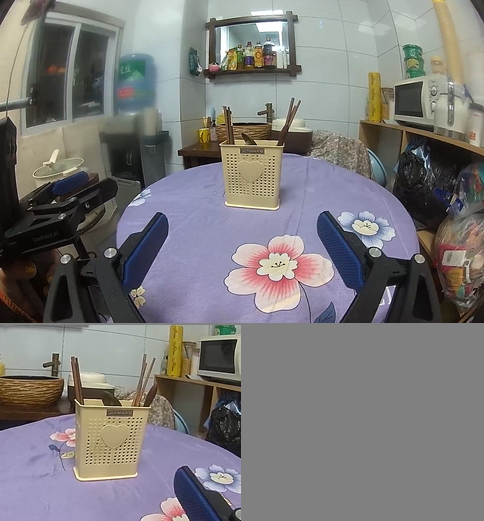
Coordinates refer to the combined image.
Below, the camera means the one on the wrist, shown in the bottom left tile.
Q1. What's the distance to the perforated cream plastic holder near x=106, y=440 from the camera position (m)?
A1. 0.417 m.

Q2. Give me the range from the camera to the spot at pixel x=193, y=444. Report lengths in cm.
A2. 70.4 cm.

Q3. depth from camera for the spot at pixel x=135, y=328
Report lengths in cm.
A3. 149.4 cm.

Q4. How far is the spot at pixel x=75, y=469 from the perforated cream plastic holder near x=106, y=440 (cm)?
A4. 9.8 cm.

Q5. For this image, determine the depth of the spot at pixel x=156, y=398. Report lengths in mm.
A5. 1159 mm.

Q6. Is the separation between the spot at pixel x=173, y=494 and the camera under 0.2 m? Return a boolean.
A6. False

